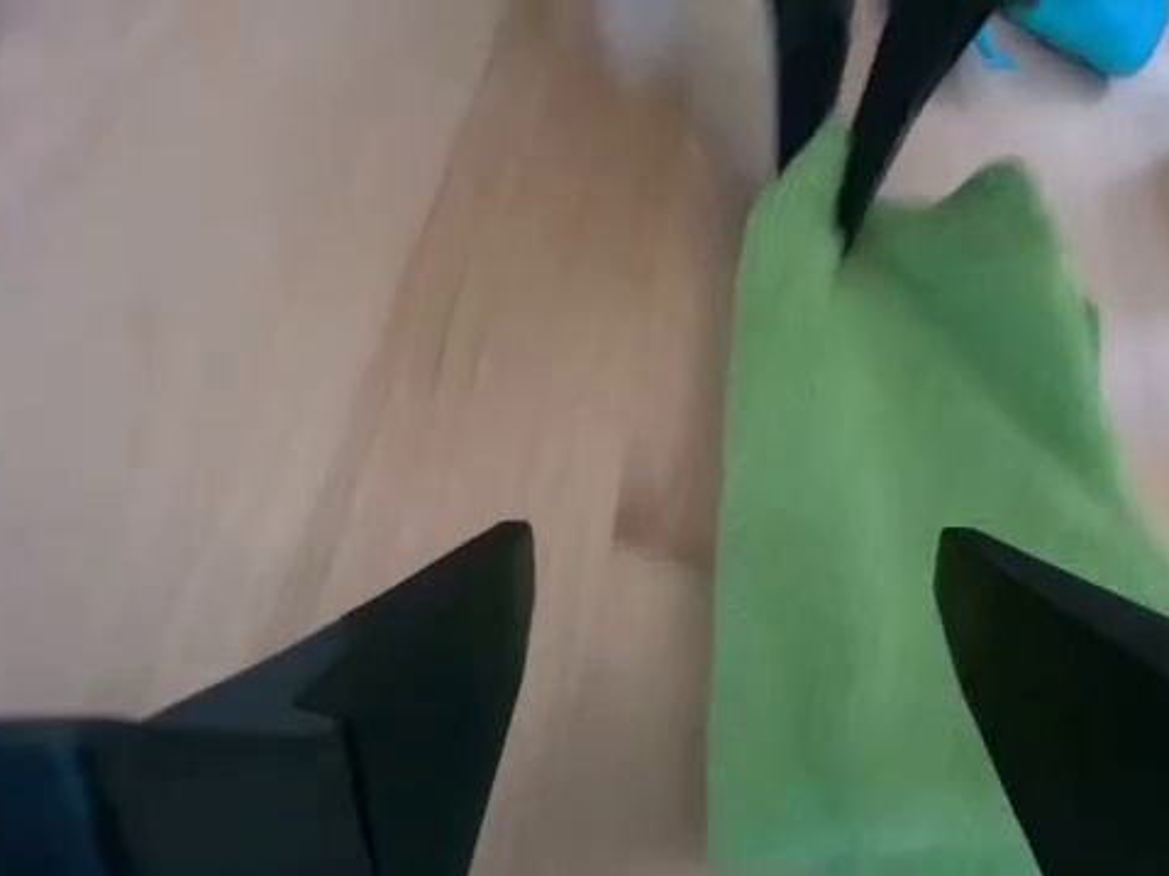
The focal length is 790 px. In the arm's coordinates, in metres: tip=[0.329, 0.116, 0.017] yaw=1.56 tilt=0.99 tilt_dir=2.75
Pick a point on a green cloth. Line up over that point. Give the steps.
Green cloth: at (921, 413)
Going straight down, the gripper lands at: (638, 626)
Gap right in the image: about 0.065 m
Gap up in the image: about 0.056 m
Image right, in the arm's axes = (cos(yaw), sin(yaw)) = (cos(1.56), sin(1.56)) = (0.011, 1.000)
Image up, in the arm's axes = (-sin(yaw), cos(yaw)) = (-1.000, 0.011)
Move = gap right * image right + gap up * image up = 0.065 * (0.011, 1.000) + 0.056 * (-1.000, 0.011) = (-0.055, 0.066) m
Target = tip + move = (0.329, 0.116) + (-0.055, 0.066) = (0.274, 0.182) m
Length of the move = sqrt((-0.055)^2 + 0.066^2) = 0.086 m
Lined up already (within 0.02 m)? 0.086 >= 0.02, so no
